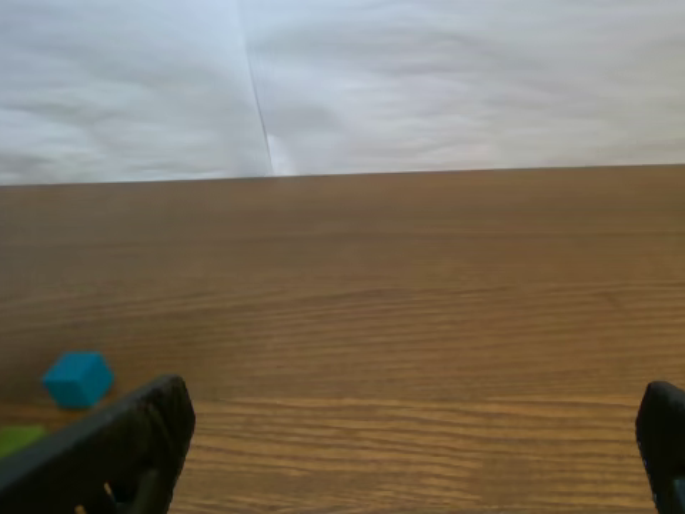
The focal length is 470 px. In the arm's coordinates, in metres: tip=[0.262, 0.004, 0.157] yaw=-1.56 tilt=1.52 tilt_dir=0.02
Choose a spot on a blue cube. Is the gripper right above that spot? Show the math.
Blue cube: at (80, 379)
Going straight down, the gripper lands: below the picture
Gap right in the picture ≈ -0.233 m
Gap up in the picture ≈ 0.152 m
Picture right, in the arm's axes = (cos(yaw), sin(yaw)) = (cos(-1.56), sin(-1.56)) = (0.011, -1.000)
Picture up, in the arm's axes = (-sin(yaw), cos(yaw)) = (1.000, 0.011)
Move = gap right × picture right + gap up × picture up = -0.233 × (0.011, -1.000) + 0.152 × (1.000, 0.011) = (0.149, 0.235) m
New position = tip + move = (0.262, 0.004) + (0.149, 0.235) = (0.411, 0.239) m
Distance to move = √(0.149² + 0.235²) = 0.278 m
Lined up (within 0.02 m)? 0.278 ≥ 0.02, so no
